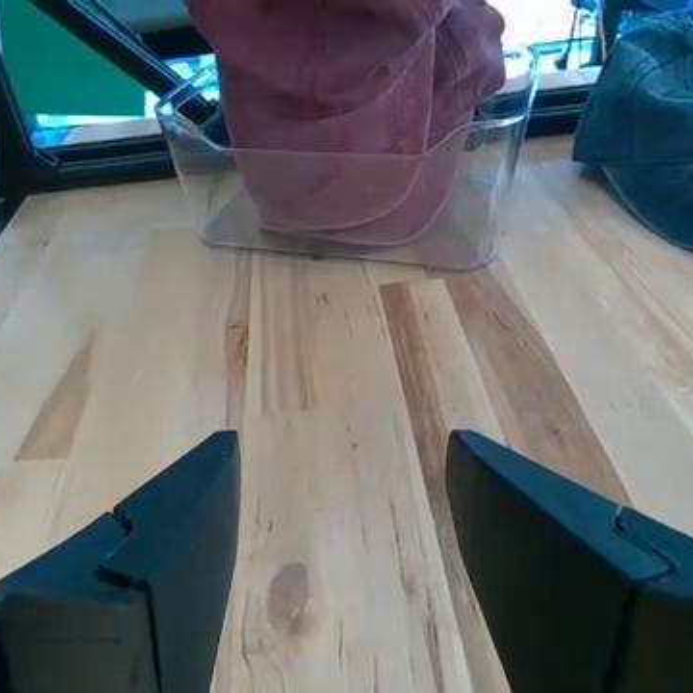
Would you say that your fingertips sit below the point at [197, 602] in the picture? No.
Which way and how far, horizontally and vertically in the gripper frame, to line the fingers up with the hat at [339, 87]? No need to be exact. You'd move 2cm right and 7cm up.
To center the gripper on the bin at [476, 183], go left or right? From what I can see, right.
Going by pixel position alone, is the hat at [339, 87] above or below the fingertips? In the image, the hat at [339, 87] is above the fingertips.
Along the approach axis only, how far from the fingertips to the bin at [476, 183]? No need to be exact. Roughly 35cm.
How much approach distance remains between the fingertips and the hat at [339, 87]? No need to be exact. 32cm in the pointing direction.
